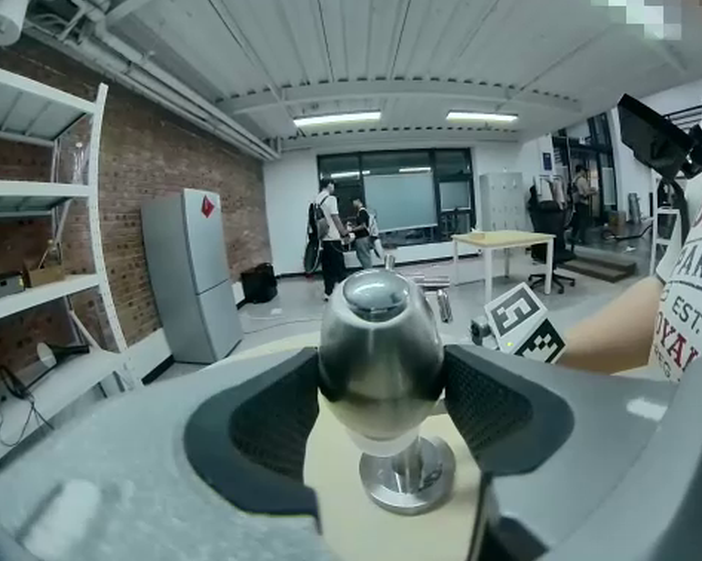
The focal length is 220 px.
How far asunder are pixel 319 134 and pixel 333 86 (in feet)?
6.124

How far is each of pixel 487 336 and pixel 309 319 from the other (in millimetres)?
2529

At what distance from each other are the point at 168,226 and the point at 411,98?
11.142ft

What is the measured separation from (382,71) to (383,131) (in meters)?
2.045

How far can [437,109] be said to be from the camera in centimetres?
281.7

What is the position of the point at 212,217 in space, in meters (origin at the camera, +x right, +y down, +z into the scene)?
(-1.255, -0.525, 1.824)

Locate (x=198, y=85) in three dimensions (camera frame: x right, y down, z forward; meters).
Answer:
(-1.828, -2.086, 1.707)

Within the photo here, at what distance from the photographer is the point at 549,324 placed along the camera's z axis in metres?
0.173

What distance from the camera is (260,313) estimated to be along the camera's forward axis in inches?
115.70

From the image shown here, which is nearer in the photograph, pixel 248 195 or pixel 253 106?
pixel 253 106

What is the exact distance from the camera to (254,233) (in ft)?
12.433

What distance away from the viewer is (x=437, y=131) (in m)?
3.730

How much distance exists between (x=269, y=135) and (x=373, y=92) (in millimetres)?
2389

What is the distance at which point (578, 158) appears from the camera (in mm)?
3671

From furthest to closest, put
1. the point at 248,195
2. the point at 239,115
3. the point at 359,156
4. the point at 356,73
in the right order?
the point at 359,156
the point at 248,195
the point at 239,115
the point at 356,73

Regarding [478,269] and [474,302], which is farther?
[478,269]

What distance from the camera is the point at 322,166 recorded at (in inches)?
166.25

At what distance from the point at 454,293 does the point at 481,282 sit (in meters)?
0.580

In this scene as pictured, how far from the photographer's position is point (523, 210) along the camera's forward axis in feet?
12.461

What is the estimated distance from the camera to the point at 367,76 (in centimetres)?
197.0

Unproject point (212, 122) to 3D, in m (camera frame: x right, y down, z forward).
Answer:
(-1.702, -1.778, 2.050)

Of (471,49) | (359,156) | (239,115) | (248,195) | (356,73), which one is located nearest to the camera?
(471,49)

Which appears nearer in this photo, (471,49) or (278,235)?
(471,49)
